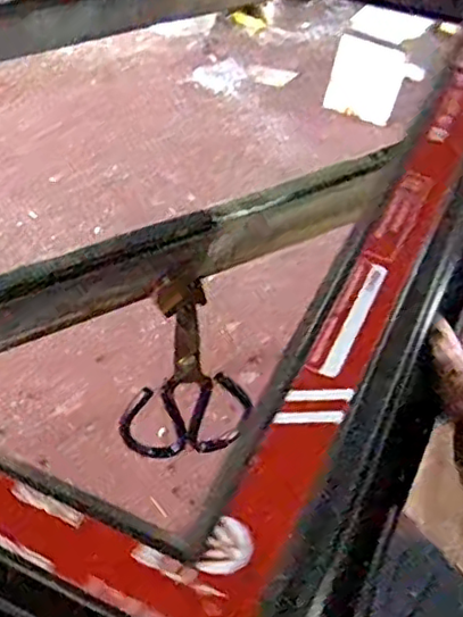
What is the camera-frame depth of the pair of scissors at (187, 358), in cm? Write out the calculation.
Edge pixels: (174, 274), (174, 458)
Real size across the view ~ 14.2 cm
Size in the image = 458 - 274 = 184 px
Focal length ~ 690 px
Distance from the camera = focal length * real size / size in the image = 690 * 14.2 / 184 = 53.2 cm
